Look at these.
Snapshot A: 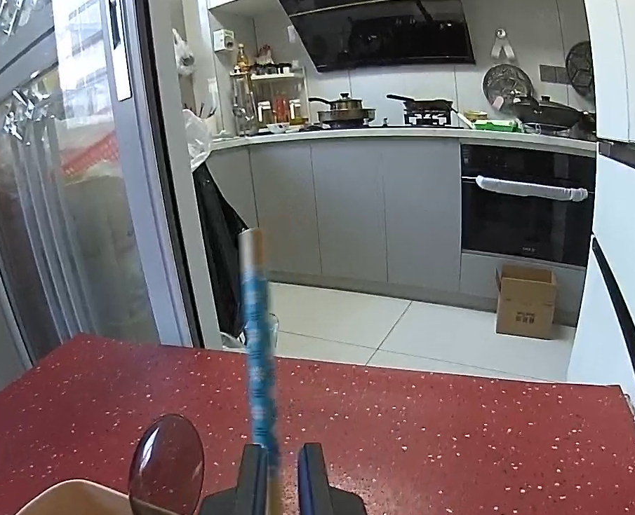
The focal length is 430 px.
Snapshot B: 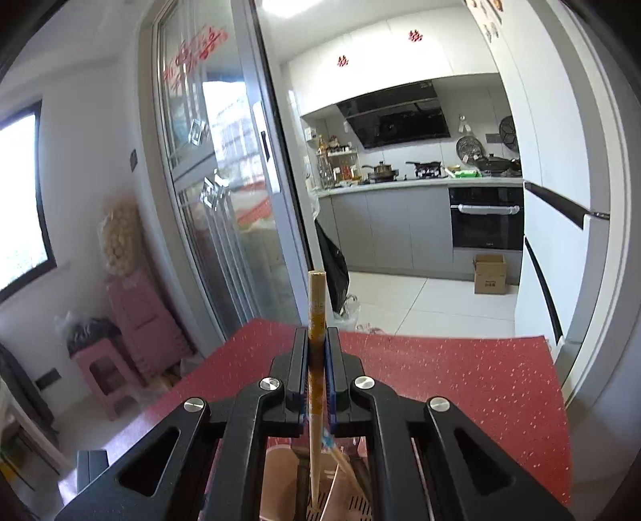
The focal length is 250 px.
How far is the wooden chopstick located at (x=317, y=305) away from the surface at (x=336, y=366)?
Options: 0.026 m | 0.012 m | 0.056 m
0.026 m
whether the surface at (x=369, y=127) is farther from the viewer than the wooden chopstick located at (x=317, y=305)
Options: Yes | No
Yes
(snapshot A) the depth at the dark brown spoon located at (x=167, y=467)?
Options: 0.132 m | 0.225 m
0.132 m
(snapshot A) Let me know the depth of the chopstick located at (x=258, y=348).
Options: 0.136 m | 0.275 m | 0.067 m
0.136 m
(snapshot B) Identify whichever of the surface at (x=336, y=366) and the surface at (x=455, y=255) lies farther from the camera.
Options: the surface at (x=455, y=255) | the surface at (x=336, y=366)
the surface at (x=455, y=255)
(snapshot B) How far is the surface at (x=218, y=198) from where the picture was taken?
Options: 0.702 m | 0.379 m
0.702 m
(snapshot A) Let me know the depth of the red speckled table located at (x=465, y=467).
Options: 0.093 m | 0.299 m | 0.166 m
0.299 m
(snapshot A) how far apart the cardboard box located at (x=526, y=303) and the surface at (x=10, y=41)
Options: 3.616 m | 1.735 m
1.735 m
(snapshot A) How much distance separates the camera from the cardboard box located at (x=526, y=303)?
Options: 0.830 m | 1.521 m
1.521 m
